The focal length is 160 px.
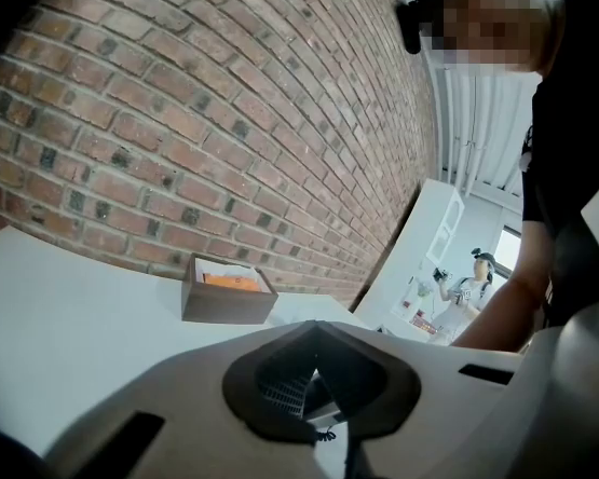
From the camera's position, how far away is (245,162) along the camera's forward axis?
1.250ft

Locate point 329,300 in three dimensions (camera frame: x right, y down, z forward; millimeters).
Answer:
(156, 324, 819)

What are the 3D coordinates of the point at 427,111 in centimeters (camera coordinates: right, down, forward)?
(99.8, -103.6, 86.9)

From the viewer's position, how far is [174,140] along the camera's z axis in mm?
267

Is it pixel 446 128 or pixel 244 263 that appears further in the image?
pixel 446 128

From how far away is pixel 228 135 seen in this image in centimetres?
32.8

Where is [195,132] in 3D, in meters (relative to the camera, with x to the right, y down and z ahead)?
(-0.226, -0.228, 0.285)

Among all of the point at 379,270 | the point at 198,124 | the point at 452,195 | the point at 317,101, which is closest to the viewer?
the point at 198,124

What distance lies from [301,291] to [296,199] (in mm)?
458

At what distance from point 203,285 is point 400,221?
4.936 feet

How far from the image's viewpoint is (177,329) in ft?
0.824

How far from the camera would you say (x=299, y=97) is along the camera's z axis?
1.224 ft

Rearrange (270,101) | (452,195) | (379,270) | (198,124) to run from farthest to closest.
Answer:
(379,270)
(452,195)
(270,101)
(198,124)

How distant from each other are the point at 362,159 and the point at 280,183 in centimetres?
41.4

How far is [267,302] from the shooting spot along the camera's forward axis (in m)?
0.377

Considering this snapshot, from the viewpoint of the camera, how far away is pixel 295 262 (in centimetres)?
65.2

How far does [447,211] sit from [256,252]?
4.755 ft

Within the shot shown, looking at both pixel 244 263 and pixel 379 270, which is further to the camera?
pixel 379 270

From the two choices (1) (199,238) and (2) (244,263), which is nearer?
(1) (199,238)

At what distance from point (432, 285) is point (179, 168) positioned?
1573 mm

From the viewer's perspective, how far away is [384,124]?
628 mm

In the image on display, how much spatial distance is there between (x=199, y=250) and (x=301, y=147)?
41.1cm

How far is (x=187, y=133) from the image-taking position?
0.904 ft
